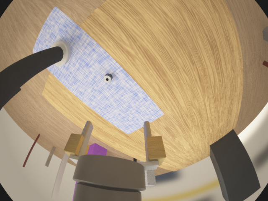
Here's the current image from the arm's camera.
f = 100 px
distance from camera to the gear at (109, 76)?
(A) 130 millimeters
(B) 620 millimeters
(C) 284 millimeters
(C) 284 millimeters
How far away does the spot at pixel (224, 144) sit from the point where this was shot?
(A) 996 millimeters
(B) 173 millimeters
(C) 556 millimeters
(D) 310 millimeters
(C) 556 millimeters
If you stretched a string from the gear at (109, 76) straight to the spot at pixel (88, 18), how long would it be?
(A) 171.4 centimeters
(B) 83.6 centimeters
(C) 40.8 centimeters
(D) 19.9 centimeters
(D) 19.9 centimeters
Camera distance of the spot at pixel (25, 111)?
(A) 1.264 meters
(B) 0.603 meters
(A) 1.264 meters
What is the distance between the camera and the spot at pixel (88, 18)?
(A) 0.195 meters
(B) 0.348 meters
(A) 0.195 meters
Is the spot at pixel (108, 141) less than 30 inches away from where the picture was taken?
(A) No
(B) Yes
(B) Yes
